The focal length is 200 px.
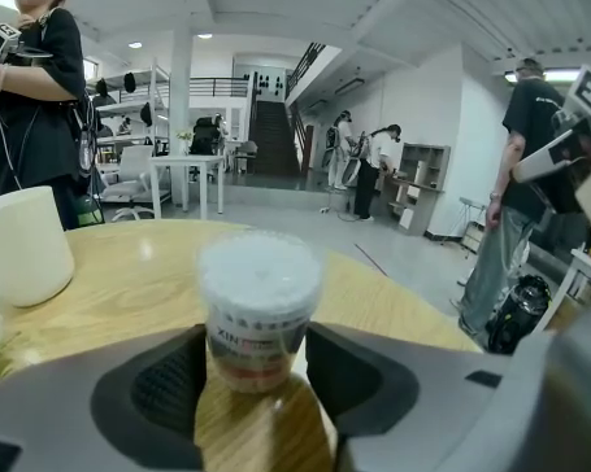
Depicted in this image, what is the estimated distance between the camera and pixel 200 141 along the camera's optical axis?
2845mm

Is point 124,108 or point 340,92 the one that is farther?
point 340,92

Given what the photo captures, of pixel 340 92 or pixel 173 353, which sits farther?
pixel 340 92

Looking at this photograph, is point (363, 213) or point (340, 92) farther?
point (340, 92)

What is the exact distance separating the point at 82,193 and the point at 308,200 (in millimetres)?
3025

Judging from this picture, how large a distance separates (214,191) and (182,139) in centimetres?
108.1

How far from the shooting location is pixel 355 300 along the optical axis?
7.44 inches

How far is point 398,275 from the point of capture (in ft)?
5.60

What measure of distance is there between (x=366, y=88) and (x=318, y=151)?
6.646 feet

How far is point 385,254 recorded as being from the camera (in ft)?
6.77

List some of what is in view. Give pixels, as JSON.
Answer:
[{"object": "container", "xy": [256, 328]}]

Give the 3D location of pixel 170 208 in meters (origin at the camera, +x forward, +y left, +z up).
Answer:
(2.314, 1.697, 0.386)

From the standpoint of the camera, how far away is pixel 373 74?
3.44 m

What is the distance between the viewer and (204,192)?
1.63 m

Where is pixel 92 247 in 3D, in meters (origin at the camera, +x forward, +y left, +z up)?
(0.160, 0.243, -0.016)

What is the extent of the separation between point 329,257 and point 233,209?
104.30 inches

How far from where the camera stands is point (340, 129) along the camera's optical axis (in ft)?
11.22

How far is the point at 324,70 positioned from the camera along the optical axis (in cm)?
322.1
